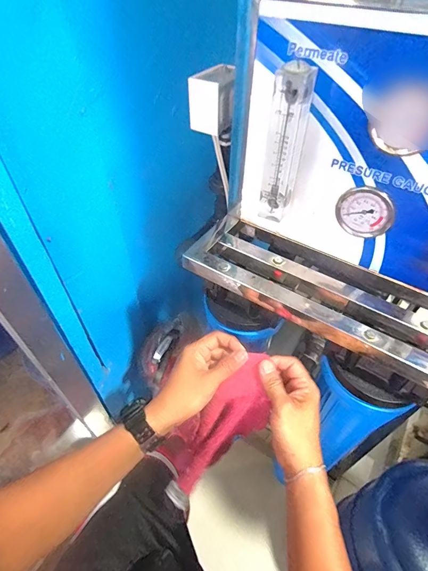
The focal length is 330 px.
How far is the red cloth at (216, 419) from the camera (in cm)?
48.6
